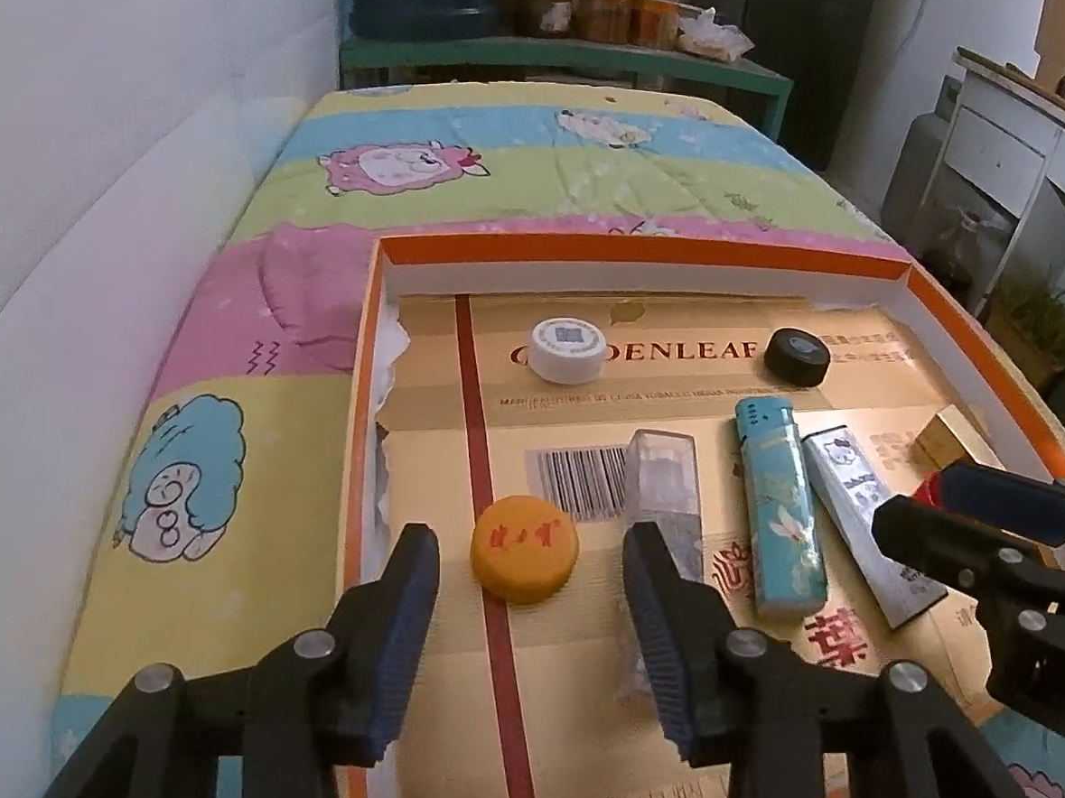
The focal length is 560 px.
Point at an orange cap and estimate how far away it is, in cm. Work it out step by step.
Position in the image: (524, 547)
Opposite edges: (524, 495), (524, 606)
Span in pixels = 606 − 495 = 111 px
True span ≈ 3.1 cm
Distance from the camera = focal length × true span ÷ span in pixels = 560 × 3.1 ÷ 111 = 15.6 cm
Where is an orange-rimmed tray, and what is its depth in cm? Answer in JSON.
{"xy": [653, 247], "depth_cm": 24.6}
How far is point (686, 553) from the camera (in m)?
0.140
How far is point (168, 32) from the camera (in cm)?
19.2
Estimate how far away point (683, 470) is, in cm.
15.9
